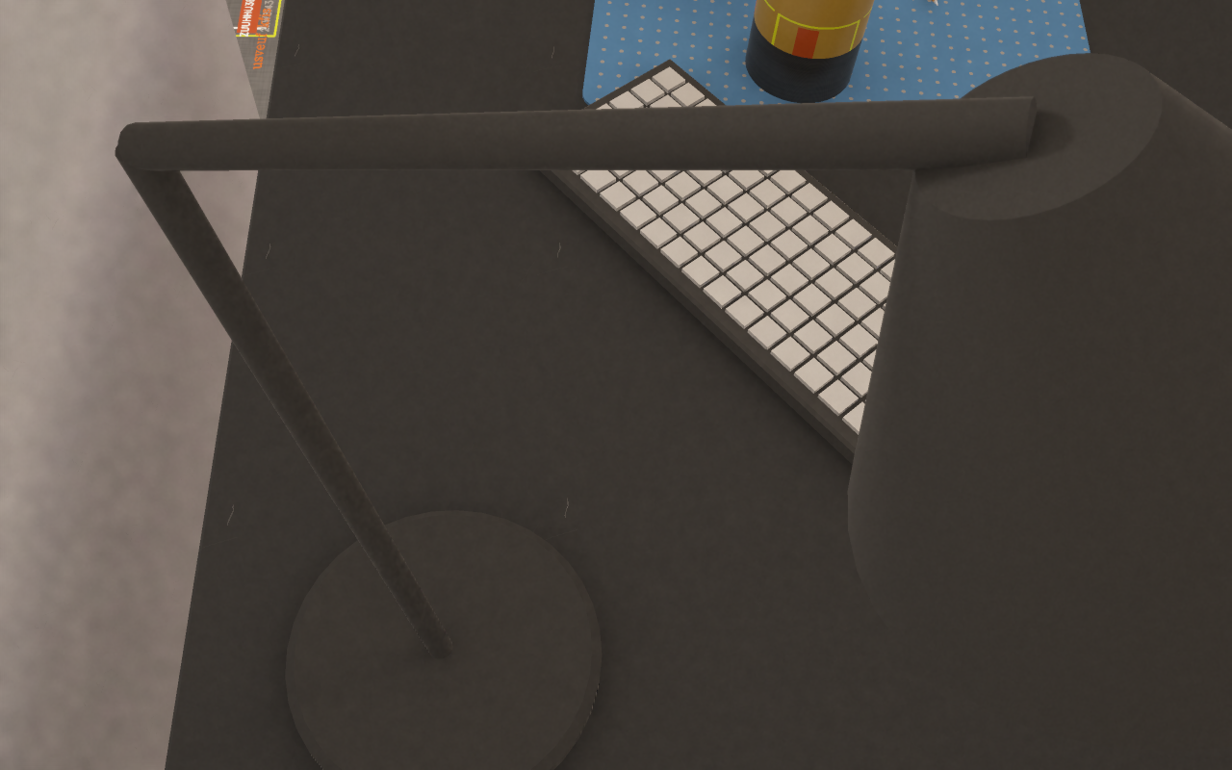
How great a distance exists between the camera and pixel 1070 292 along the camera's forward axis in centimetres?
18.0

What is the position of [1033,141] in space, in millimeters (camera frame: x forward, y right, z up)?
(188, 69, 40)

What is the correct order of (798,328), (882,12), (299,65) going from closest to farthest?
(798,328) → (299,65) → (882,12)

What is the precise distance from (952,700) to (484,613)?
238 mm

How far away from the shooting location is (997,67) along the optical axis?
2.676ft

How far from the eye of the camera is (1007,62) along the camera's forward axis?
0.820 metres

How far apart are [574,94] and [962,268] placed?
0.624 m

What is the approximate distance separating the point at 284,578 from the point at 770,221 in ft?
1.165

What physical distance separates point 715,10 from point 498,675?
0.520m

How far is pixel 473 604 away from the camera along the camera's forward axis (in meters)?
0.563

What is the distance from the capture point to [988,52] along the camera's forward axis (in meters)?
0.824

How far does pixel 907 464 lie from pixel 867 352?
0.448 m

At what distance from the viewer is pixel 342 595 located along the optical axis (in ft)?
1.843

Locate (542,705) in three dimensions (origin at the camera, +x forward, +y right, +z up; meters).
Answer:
(0.539, -0.035, -0.152)

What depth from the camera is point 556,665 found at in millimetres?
549

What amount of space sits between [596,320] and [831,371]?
142mm

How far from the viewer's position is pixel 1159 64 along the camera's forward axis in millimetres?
830

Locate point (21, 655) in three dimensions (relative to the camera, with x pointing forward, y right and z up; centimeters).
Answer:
(65.6, -34.4, -15.7)

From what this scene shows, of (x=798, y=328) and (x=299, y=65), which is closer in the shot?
(x=798, y=328)

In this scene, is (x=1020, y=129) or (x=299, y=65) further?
(x=299, y=65)

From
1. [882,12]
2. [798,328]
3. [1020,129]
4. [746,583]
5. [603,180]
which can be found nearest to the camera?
[1020,129]

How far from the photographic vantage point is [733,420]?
2.130 ft

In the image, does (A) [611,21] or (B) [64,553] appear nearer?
(B) [64,553]
